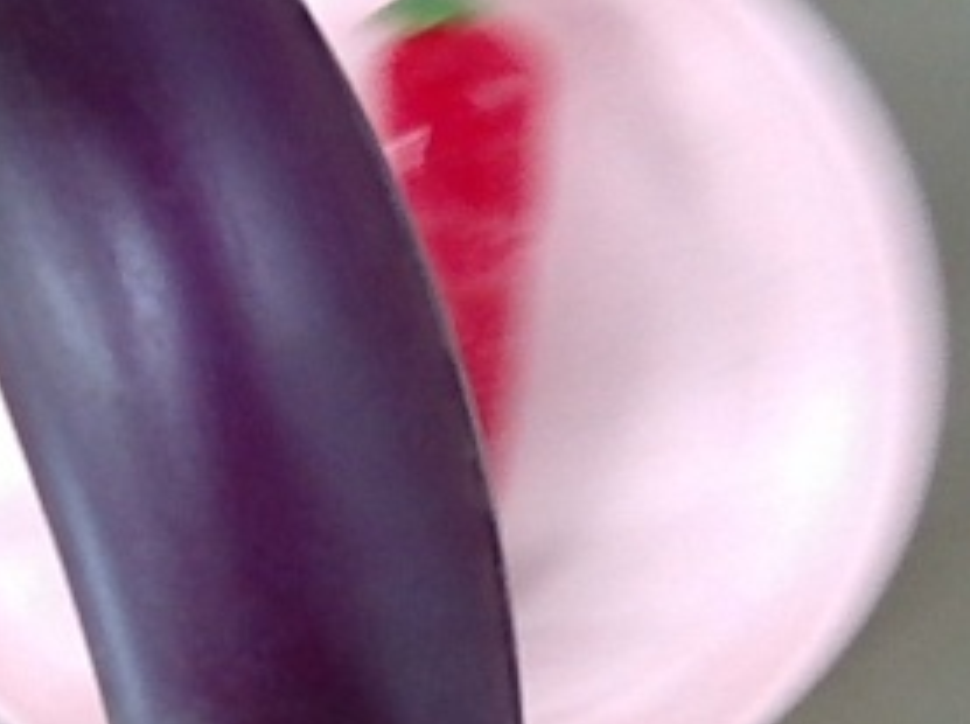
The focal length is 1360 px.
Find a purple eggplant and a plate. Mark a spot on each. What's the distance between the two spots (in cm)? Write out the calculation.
Purple eggplant: at (190, 267), depth ≈ 9.8 cm
Plate: at (726, 407), depth ≈ 25.5 cm
Gap across the image ≈ 7.3 cm
Depth gap = 25.5 - 9.8 = 15.7 cm
Distance = sqrt(gap across the image^2 + depth gap^2) = sqrt(7.3^2 + 15.7^2) = 17.3 cm
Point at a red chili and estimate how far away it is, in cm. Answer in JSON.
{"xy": [463, 78], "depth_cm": 21.4}
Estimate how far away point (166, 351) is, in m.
0.100
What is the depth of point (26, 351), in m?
0.104
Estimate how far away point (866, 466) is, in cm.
24.5
